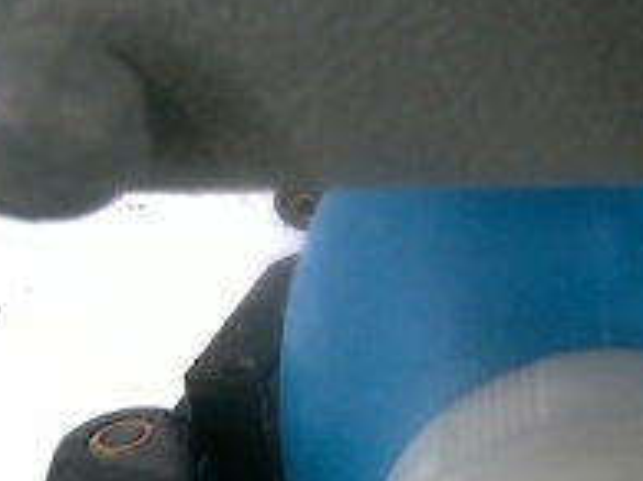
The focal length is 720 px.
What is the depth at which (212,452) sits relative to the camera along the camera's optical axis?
0.08 m

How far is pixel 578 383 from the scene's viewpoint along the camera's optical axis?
2.28 inches

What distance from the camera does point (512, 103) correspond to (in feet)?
0.13

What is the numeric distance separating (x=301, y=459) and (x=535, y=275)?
3.1 centimetres

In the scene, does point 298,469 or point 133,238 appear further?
point 133,238

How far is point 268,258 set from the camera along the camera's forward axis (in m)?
0.33

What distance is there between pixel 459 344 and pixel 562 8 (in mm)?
38

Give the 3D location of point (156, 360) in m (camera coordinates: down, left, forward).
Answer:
(0.055, 0.073, 0.349)

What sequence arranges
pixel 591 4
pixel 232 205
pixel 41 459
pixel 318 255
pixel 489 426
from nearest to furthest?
1. pixel 591 4
2. pixel 489 426
3. pixel 318 255
4. pixel 232 205
5. pixel 41 459

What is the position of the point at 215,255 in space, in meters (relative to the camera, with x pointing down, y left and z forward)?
(0.007, 0.045, 0.337)

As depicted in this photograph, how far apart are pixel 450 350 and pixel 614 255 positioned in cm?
1.8

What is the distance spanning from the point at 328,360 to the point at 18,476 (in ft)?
1.11

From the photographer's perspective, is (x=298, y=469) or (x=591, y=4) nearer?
(x=591, y=4)

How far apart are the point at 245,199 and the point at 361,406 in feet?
0.87

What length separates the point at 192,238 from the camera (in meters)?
0.34

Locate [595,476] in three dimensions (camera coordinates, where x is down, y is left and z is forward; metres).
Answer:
(0.017, -0.019, 0.048)

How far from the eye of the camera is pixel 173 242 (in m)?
0.34

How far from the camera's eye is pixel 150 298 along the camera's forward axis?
345 mm

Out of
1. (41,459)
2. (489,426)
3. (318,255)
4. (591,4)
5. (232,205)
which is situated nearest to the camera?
(591,4)

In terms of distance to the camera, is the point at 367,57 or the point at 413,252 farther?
the point at 413,252

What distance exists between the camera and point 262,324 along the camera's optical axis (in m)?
0.09

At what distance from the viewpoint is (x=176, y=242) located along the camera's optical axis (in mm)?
339
